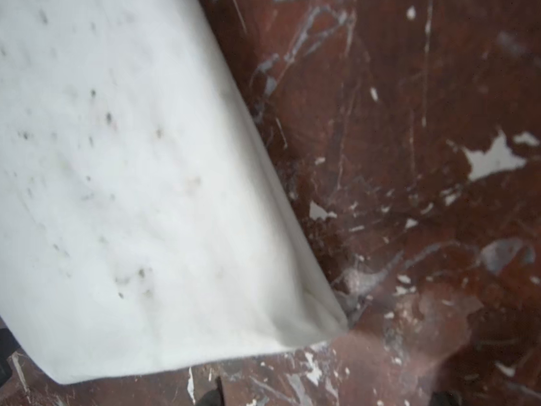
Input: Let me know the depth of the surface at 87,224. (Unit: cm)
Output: Approximately 14.7 cm.
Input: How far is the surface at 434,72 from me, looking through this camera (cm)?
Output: It's about 7.4 cm away.
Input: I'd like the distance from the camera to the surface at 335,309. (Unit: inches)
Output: That's 4.1 in.
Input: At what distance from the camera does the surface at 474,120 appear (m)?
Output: I'd say 0.071 m.
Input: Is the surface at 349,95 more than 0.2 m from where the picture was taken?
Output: no
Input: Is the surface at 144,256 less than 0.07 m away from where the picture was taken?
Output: no
